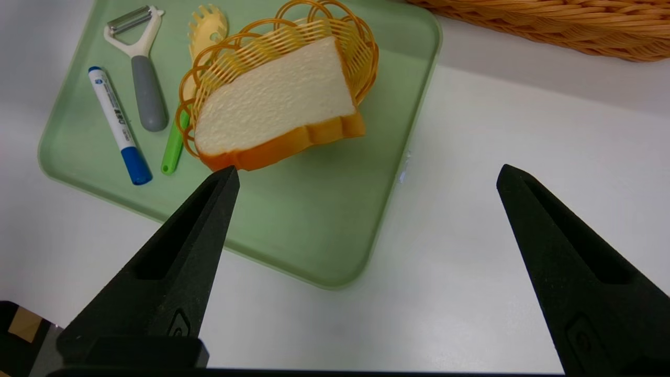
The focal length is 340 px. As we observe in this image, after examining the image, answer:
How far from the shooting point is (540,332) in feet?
0.878

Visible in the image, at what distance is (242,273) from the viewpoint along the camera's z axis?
32.1 centimetres

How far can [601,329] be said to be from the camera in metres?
0.068

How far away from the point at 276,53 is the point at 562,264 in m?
0.286

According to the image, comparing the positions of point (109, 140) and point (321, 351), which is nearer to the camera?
point (321, 351)

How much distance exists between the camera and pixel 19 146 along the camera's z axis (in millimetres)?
391

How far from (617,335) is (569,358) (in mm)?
19

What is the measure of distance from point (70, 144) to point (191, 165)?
15.5cm

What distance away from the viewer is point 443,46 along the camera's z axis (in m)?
0.312

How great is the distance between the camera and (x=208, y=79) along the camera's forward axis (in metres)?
0.301

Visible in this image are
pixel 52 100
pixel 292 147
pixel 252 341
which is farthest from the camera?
pixel 52 100

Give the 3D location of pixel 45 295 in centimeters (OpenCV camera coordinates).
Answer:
(-31.3, 11.2, 36.0)

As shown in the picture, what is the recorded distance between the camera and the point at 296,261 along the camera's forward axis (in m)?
0.311

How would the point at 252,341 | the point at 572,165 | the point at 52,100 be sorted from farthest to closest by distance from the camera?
the point at 52,100, the point at 252,341, the point at 572,165

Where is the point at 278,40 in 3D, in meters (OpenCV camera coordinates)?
(-0.053, -0.132, 0.299)

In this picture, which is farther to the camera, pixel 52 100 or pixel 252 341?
pixel 52 100

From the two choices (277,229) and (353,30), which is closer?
(353,30)

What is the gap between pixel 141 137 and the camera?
35.9 cm

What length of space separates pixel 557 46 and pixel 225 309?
0.381 meters

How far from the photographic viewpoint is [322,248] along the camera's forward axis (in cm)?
30.8

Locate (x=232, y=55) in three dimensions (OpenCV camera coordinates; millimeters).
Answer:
(-93, -120, 299)

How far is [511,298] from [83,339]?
29.1 centimetres

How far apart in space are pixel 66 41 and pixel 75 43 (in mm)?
13
